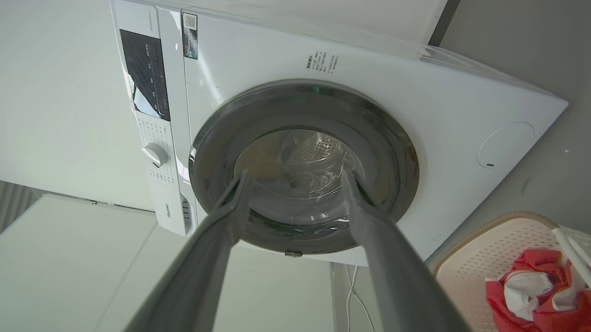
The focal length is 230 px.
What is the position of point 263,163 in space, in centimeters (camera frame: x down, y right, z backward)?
(-0.3, -7.2, -54.9)

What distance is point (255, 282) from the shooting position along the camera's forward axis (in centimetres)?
130.6

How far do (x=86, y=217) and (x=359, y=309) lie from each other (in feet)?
5.348

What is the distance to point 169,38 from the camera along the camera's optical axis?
0.369 meters

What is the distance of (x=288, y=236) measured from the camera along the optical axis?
640mm

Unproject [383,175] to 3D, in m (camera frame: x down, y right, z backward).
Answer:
(0.023, 0.189, -0.479)

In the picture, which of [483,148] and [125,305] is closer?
[483,148]

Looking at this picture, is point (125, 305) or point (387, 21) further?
point (125, 305)

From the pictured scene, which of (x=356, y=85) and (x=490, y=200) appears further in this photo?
(x=490, y=200)

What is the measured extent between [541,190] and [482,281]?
0.233 meters

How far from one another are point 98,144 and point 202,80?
104.1cm

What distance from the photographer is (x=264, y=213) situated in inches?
24.78

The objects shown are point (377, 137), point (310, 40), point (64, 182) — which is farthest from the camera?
point (64, 182)

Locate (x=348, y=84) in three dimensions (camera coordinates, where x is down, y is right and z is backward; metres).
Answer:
(-0.141, 0.095, -0.394)

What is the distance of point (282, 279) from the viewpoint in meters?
1.351

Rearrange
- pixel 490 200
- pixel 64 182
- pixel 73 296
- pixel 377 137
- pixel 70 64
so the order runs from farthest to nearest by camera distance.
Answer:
pixel 64 182 → pixel 73 296 → pixel 70 64 → pixel 490 200 → pixel 377 137

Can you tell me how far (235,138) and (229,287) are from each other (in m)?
1.113

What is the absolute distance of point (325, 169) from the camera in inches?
22.88

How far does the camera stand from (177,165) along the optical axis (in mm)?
534

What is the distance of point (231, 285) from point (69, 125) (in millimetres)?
1131

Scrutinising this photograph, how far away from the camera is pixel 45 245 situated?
1.148 m

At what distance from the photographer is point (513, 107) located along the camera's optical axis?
15.94 inches

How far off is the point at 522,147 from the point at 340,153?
37.7 cm
